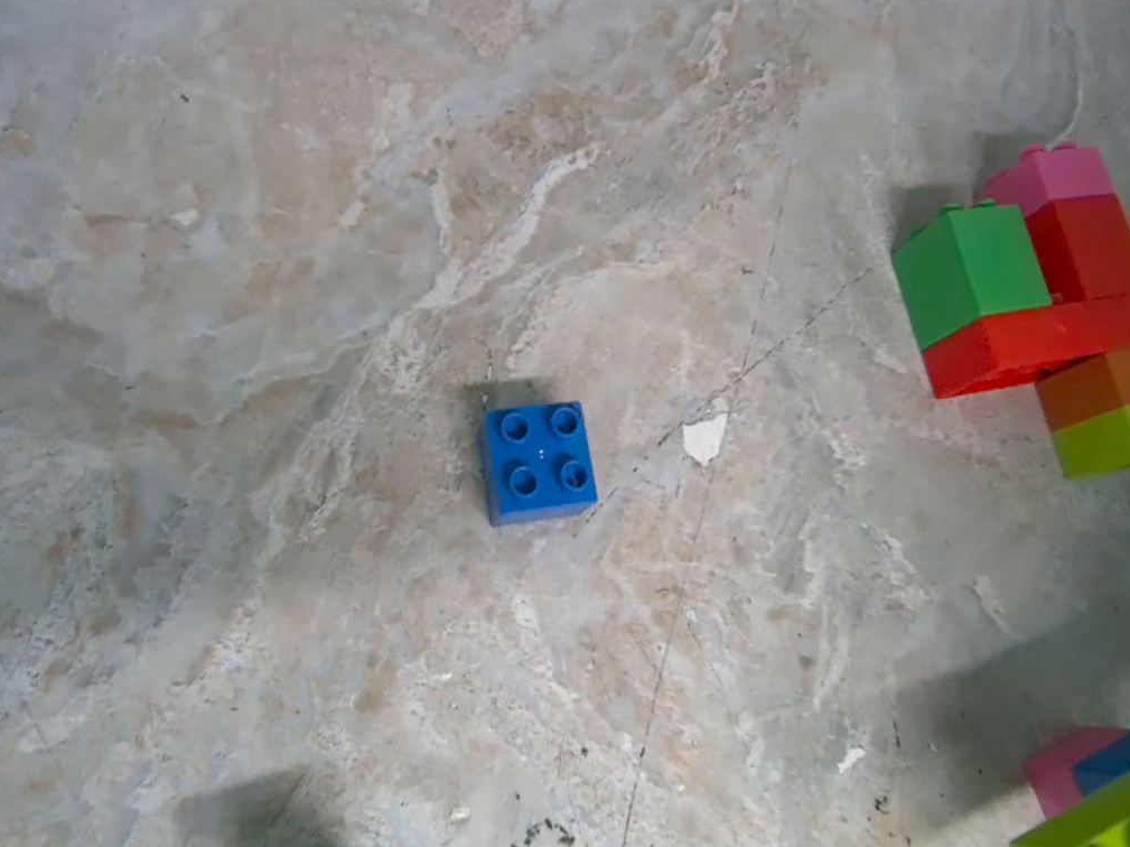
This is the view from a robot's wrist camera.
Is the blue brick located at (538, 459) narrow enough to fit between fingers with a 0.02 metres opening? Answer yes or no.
No
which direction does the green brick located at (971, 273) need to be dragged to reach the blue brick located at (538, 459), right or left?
left
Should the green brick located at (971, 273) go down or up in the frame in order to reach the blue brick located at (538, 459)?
down
